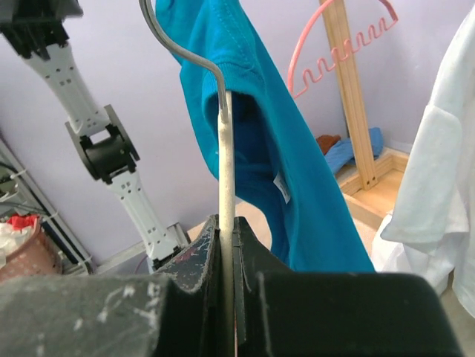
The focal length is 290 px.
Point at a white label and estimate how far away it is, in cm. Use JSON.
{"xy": [279, 181], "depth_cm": 17.5}
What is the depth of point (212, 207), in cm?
99.8
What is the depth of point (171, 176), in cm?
90.7
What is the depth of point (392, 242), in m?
0.592
